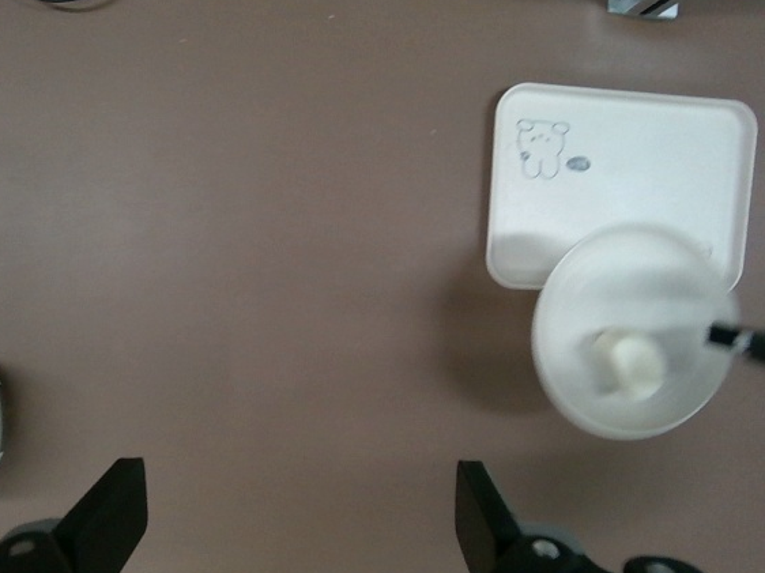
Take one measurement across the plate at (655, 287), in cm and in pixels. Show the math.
Real span: about 18.4 cm
Edges: (561, 262), (703, 405)
Span in pixels = sqrt((703 - 561)^2 + (405 - 262)^2) = 202 px
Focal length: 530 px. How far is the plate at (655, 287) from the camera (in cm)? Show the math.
Distance from the camera = focal length * real span / span in pixels = 530 * 18.4 / 202 = 48.3 cm
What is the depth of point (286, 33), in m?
0.55
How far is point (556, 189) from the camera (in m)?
0.58
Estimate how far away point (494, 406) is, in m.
0.60
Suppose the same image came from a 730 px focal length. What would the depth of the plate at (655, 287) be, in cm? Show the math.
Distance from the camera = focal length * real span / span in pixels = 730 * 18.4 / 202 = 66.5 cm
